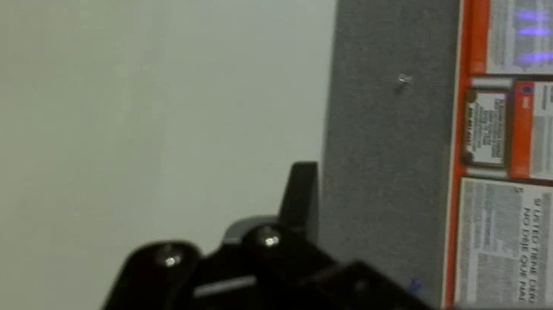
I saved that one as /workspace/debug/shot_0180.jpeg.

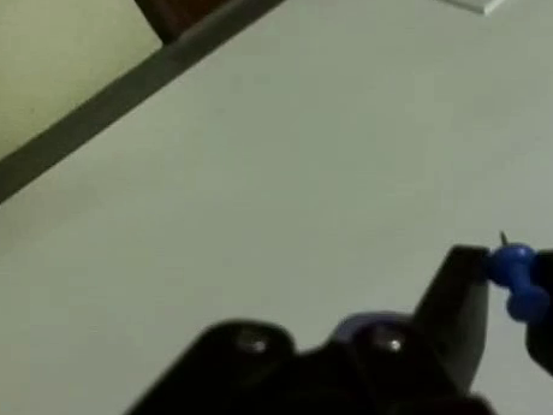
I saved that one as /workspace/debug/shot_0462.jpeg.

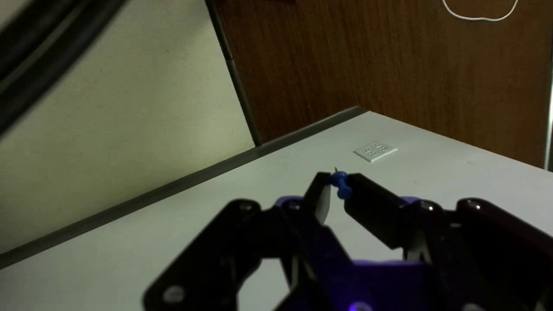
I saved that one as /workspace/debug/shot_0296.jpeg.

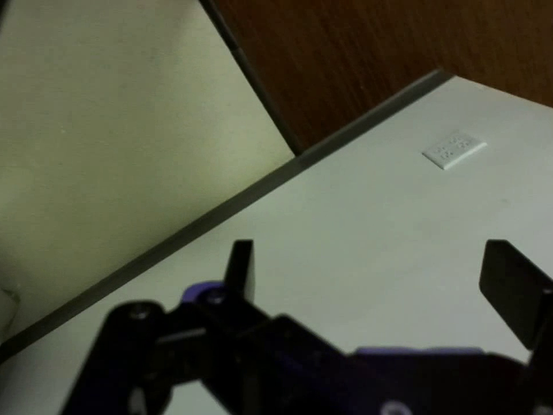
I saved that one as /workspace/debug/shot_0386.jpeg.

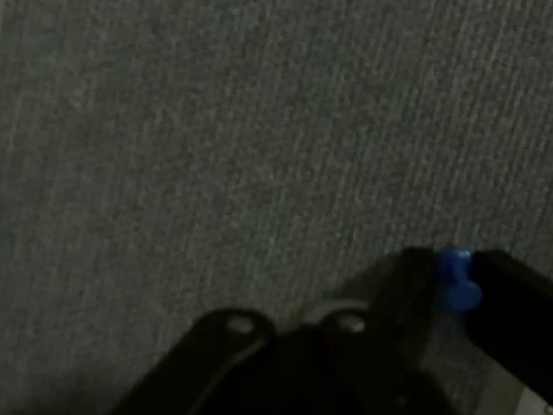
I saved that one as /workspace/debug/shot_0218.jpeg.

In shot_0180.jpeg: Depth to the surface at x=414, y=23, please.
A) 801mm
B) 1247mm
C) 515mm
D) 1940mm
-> C
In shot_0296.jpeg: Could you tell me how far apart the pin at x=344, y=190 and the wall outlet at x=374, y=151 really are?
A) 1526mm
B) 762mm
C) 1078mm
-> C
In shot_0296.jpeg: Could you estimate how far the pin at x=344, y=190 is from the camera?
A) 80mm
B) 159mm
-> B
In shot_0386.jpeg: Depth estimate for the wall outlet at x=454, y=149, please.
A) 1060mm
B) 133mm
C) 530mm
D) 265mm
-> A
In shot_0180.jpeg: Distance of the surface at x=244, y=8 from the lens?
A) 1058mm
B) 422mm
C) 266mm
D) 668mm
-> D
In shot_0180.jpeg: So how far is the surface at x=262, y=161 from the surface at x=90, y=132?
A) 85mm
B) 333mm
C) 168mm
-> B
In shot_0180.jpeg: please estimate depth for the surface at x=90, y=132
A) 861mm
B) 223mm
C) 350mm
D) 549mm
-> A
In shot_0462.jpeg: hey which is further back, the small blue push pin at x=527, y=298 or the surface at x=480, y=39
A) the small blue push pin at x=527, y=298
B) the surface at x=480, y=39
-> B
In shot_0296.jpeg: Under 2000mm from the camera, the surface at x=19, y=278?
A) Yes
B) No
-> A
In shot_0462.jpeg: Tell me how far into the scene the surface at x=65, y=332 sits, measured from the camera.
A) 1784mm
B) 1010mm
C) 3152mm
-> B
